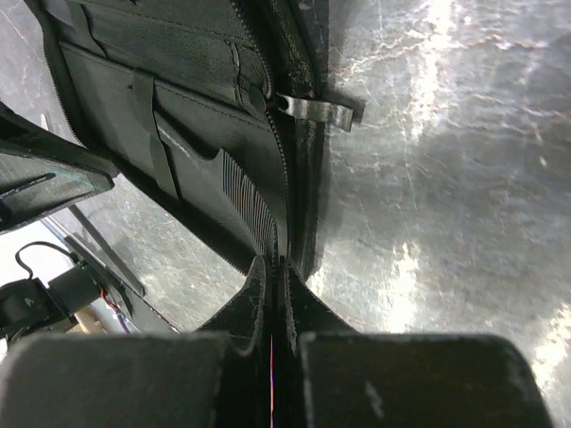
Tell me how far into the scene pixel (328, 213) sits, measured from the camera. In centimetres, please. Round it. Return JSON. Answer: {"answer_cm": 16}
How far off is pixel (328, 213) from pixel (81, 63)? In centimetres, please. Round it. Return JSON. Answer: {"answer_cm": 19}
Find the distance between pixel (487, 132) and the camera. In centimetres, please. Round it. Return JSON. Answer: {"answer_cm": 10}
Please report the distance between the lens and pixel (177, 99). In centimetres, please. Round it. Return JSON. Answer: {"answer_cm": 18}
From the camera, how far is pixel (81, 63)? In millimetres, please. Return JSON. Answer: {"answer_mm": 235}
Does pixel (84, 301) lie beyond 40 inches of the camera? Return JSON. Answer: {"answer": false}
